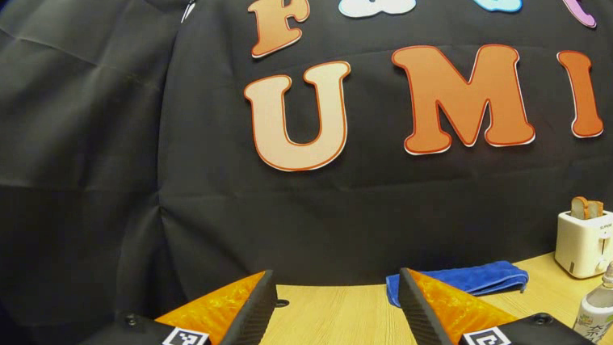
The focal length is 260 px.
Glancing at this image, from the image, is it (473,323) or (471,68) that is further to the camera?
(471,68)

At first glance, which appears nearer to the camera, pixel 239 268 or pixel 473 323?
pixel 473 323

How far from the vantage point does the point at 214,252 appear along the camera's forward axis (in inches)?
28.53

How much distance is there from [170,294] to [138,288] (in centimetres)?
13.5

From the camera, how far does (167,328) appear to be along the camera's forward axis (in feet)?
0.24

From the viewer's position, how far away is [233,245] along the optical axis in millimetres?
716

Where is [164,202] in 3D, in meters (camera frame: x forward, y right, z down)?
(0.725, -0.450, 0.109)

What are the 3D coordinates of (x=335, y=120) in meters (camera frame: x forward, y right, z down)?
(0.648, 0.073, -0.151)

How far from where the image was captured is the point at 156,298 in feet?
1.95

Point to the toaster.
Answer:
(587, 241)

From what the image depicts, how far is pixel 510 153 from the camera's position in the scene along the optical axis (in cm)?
49.0

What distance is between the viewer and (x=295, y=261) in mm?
691

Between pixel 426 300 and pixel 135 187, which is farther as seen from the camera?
pixel 135 187

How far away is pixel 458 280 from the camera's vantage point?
49.6 centimetres

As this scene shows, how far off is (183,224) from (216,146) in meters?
0.29

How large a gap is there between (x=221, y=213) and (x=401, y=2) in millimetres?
902

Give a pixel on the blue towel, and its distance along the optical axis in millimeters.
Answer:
(465, 279), 490 millimeters

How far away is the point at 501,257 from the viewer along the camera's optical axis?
1.709ft

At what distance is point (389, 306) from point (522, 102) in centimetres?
65.8
